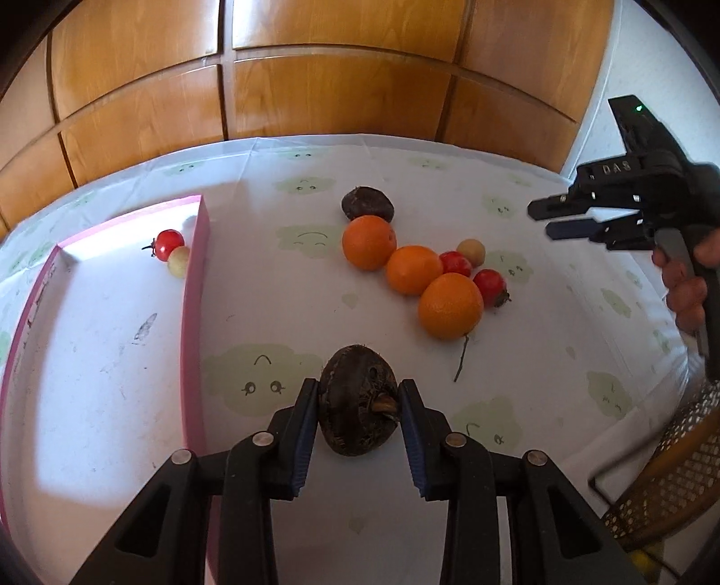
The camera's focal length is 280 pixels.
Query: How far from the camera would you say pixel <441, 386> is?
A: 15.2 cm B: 46.6 cm C: 26.6 cm
Result: A: 15.2 cm
Query: Give me the direct distance from pixel <382, 433> to pixel <175, 277>.
A: 4.8 cm B: 9.2 cm C: 17.5 cm
Result: C: 17.5 cm
Query: Depth estimate for pixel <310, 523>, please.
A: 6.3 cm B: 9.9 cm
Result: B: 9.9 cm
Query: How much extra depth does pixel <307, 83> have over pixel <382, 433>?
A: 10.6 cm B: 21.0 cm
Result: B: 21.0 cm
